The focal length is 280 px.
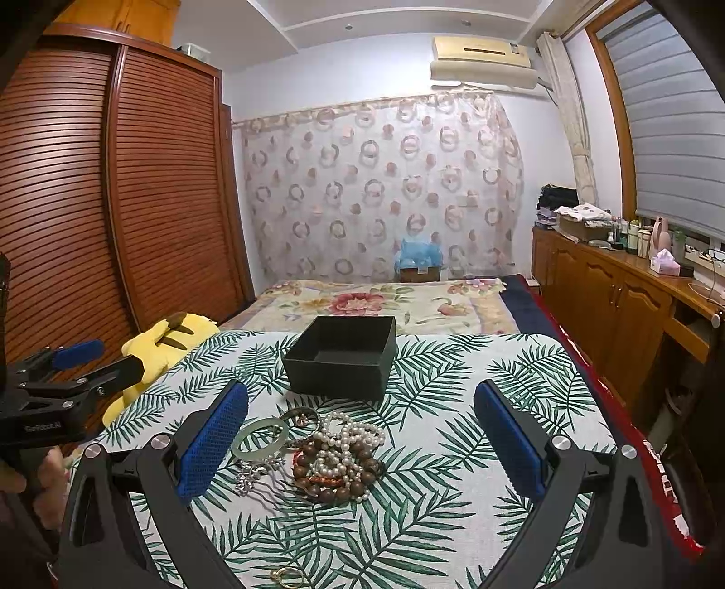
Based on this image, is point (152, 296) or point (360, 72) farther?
point (360, 72)

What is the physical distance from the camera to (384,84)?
5.662ft

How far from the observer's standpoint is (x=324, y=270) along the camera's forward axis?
2.39 m

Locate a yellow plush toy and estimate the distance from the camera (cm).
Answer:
(168, 345), 68.0 cm

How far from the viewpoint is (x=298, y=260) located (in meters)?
2.39

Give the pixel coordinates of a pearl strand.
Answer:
(349, 435)

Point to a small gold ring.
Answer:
(287, 576)

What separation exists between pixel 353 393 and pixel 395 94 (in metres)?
2.30

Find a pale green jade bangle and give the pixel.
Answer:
[259,438]

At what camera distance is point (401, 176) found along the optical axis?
2008mm

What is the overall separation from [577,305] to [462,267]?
101.7 centimetres

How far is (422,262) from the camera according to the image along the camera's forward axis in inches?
82.97

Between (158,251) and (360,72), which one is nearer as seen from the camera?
(158,251)

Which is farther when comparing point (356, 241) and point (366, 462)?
point (356, 241)

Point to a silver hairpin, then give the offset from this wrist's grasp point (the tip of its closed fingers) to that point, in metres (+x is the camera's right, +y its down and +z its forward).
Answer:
[254, 476], offset (-0.112, 0.141, 0.106)

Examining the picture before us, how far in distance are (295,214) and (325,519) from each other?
231.8cm

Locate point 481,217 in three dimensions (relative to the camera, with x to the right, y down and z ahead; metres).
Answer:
(0.950, -0.697, 1.985)

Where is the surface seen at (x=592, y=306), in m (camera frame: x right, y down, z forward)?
(1.300, 0.003, 1.167)

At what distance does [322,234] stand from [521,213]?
1680 mm

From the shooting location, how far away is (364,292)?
1495 mm

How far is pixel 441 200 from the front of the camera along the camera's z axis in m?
2.03

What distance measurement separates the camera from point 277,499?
211 millimetres
